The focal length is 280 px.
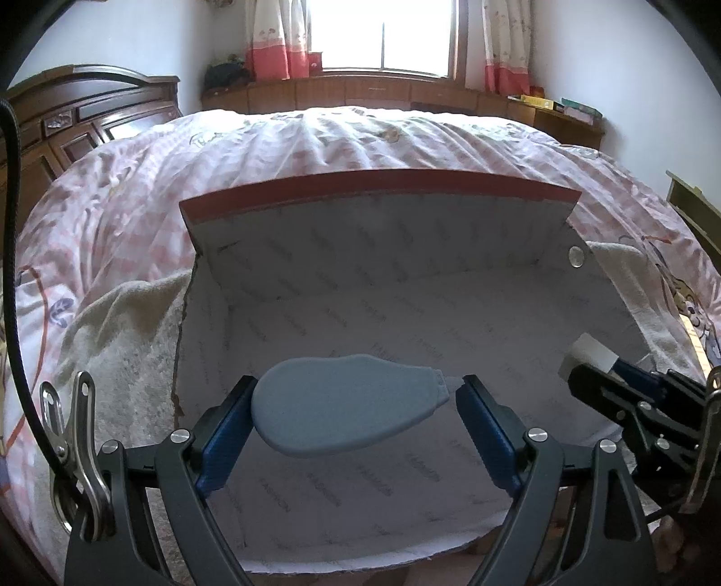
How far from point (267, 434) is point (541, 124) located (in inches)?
102.09

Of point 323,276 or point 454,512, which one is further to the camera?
point 323,276

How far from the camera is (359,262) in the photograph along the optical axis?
0.18 meters

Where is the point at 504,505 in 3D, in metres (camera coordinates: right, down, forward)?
(0.079, 0.111, 0.106)

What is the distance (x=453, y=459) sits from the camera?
0.13 meters

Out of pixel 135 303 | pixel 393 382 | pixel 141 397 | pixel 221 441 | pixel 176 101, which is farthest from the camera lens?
pixel 176 101

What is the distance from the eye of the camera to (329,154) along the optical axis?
330 mm

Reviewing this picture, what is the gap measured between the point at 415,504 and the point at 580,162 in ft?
2.44

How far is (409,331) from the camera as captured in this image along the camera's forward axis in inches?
7.10

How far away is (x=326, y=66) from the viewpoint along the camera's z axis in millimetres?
1843

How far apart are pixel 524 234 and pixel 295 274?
0.577ft

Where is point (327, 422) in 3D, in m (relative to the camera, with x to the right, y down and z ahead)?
(-0.012, 0.043, 0.093)

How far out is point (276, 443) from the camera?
8.8cm

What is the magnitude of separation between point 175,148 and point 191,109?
1.54 m

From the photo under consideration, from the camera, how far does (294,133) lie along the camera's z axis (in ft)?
1.28

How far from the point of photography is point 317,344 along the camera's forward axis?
172mm

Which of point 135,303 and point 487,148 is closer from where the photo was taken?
point 135,303

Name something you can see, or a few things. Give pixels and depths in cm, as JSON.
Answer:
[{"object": "pink bed", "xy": [316, 149], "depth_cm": 33.4}, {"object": "open box", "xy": [406, 325], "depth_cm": 18.4}, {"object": "blue-grey teardrop case", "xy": [347, 408], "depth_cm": 9.6}]
